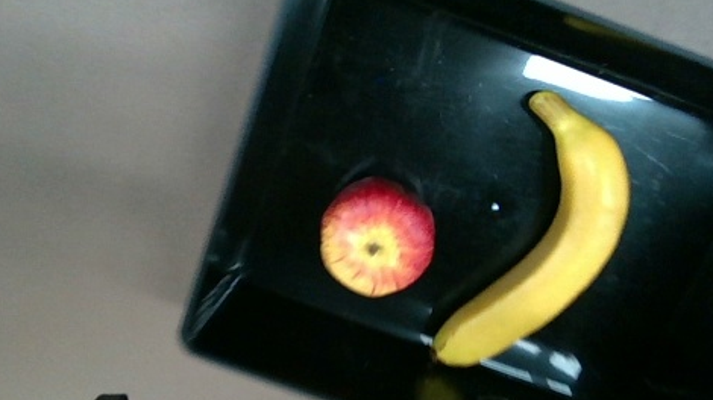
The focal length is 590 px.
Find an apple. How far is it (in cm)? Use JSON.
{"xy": [376, 226], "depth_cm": 33.5}
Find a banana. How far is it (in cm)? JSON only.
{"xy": [580, 241], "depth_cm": 35.5}
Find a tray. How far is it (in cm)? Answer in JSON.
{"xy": [407, 59], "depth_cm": 37.5}
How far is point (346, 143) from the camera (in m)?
0.39
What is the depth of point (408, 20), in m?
0.37
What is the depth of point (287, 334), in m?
0.38
